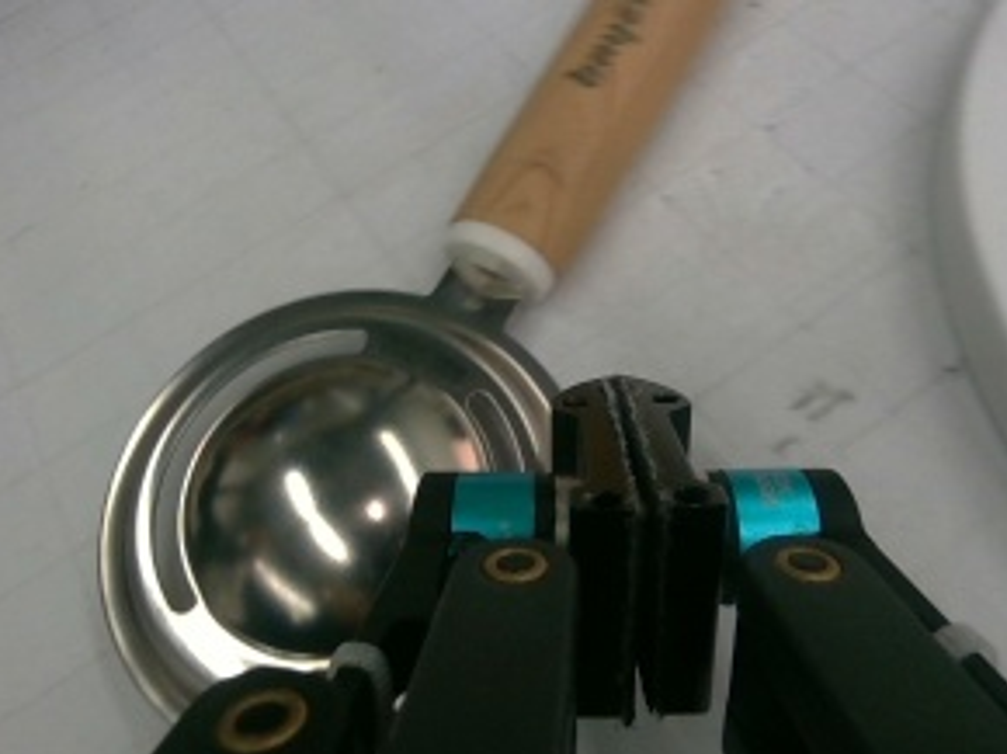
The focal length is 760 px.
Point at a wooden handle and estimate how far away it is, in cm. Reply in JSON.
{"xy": [546, 182], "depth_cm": 12.4}
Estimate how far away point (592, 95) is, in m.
0.125
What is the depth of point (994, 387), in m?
0.109
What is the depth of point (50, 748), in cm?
10.9
